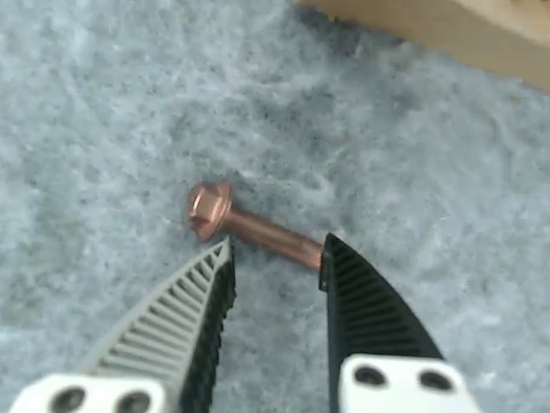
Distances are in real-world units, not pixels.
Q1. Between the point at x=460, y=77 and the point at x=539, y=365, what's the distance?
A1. About 5.7 in

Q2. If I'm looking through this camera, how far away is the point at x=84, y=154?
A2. About 4.5 in

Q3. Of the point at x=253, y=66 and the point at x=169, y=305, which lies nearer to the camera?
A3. The point at x=169, y=305

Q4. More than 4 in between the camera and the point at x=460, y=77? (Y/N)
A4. Y

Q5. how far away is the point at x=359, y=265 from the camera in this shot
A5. About 4.4 in

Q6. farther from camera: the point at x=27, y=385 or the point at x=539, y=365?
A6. The point at x=539, y=365

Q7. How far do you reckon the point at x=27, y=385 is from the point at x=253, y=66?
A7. About 4.8 in

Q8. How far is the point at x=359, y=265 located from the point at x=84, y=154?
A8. About 3.4 in

